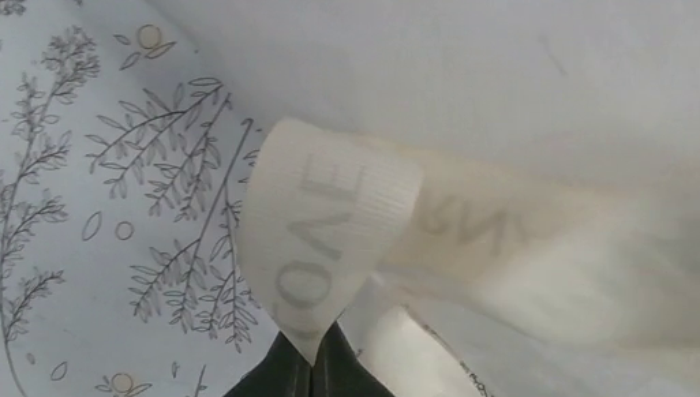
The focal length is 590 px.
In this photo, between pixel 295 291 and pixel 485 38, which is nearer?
pixel 295 291

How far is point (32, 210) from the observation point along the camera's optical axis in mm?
192

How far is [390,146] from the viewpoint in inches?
7.15

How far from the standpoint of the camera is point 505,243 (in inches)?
6.64

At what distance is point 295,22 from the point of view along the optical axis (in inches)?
7.04

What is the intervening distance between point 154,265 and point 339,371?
113 millimetres

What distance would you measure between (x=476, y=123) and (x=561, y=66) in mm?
29

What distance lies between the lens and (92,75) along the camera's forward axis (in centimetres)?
18.5

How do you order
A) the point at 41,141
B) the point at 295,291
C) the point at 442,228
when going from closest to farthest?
1. the point at 295,291
2. the point at 442,228
3. the point at 41,141

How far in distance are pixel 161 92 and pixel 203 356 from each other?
8.9 centimetres

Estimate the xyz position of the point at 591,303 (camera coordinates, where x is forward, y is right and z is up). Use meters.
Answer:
(0.171, 0.070, -0.031)

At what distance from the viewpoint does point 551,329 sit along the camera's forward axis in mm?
176

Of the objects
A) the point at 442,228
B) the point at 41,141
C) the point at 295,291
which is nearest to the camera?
the point at 295,291

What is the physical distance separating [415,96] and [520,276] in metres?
0.06

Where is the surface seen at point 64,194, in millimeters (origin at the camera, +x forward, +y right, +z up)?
(191, -94, 1)

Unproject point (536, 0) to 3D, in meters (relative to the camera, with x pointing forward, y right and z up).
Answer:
(0.175, 0.053, 0.056)

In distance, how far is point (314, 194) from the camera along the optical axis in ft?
0.41

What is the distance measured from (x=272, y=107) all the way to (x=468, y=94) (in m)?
0.06

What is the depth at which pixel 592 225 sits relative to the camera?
17.0 centimetres

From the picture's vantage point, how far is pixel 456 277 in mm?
171

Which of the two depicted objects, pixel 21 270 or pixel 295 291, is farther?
pixel 21 270

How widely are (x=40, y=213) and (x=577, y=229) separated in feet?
0.56
